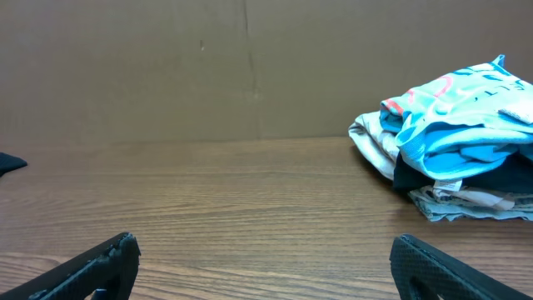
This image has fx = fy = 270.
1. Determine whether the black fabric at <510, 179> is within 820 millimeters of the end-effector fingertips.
Yes
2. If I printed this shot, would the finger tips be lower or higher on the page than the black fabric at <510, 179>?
In the shot, the finger tips appear lower than the black fabric at <510, 179>.
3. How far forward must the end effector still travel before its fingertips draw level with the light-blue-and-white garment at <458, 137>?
To be level with the light-blue-and-white garment at <458, 137>, the gripper must still advance 190 millimeters.
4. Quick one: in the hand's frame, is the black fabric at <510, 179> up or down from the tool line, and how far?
The up/down offset of the black fabric at <510, 179> from the tool axis, in the tool frame, is 78 millimeters down.
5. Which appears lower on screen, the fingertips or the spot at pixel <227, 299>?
The spot at pixel <227, 299> is lower in the picture.
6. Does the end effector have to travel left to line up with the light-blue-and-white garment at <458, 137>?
No
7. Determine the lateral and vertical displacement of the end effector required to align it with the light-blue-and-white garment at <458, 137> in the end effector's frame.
The sideways and vertical offset from the gripper's axis to the light-blue-and-white garment at <458, 137> is 203 millimeters right and 35 millimeters down.
